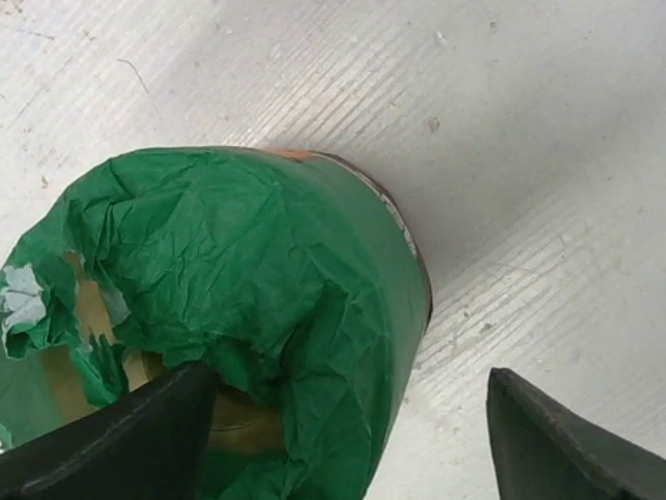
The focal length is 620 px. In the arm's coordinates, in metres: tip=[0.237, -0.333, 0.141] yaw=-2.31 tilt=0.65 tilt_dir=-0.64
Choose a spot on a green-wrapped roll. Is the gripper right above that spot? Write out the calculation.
Green-wrapped roll: pixel (252, 303)
Spot straight below the gripper: (346, 379)
Gap right in the image ≈ -0.021 m
Gap up in the image ≈ 0.020 m
Image right, in the arm's axes = (cos(yaw), sin(yaw)) = (cos(-2.31), sin(-2.31)) = (-0.674, -0.739)
Image up, in the arm's axes = (-sin(yaw), cos(yaw)) = (0.739, -0.674)
Move = gap right × image right + gap up × image up = -0.021 × (-0.674, -0.739) + 0.020 × (0.739, -0.674) = (0.029, 0.002) m
New position = tip + move = (0.237, -0.333) + (0.029, 0.002) = (0.266, -0.331) m
Distance to move = √(0.029² + 0.002²) = 0.029 m
Lined up (within 0.02 m)? 0.029 ≥ 0.02, so no
